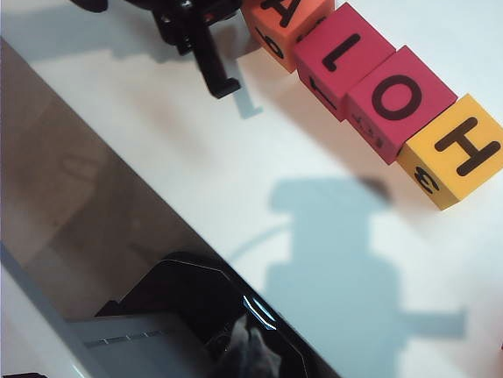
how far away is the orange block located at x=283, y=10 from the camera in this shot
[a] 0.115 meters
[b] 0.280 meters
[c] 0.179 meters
[b] 0.280 meters
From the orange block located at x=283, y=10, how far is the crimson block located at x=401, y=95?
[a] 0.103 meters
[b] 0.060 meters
[a] 0.103 meters
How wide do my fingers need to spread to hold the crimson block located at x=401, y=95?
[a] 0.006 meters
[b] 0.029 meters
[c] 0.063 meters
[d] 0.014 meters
[c] 0.063 meters
